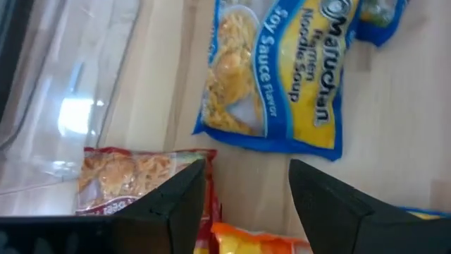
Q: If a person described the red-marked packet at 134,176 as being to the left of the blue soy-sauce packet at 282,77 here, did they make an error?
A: no
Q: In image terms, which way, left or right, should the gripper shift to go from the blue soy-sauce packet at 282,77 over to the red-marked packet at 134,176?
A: left
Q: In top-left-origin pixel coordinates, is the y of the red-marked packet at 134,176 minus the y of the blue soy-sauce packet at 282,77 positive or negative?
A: positive
